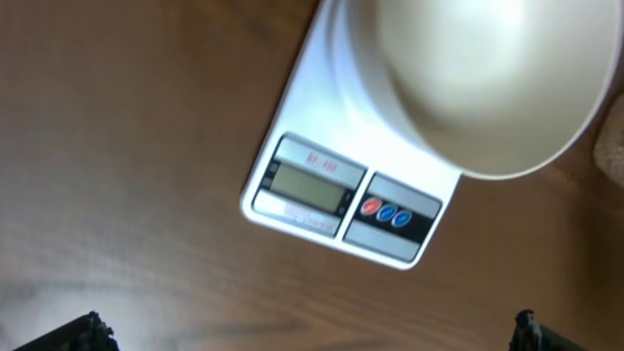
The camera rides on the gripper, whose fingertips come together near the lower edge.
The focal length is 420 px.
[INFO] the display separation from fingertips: 7.7 inches.
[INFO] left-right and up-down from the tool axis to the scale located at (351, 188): 1.0 inches right; 2.1 inches down.
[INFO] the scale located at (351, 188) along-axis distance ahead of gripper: 7.8 inches.
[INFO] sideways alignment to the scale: 1.0 inches right.
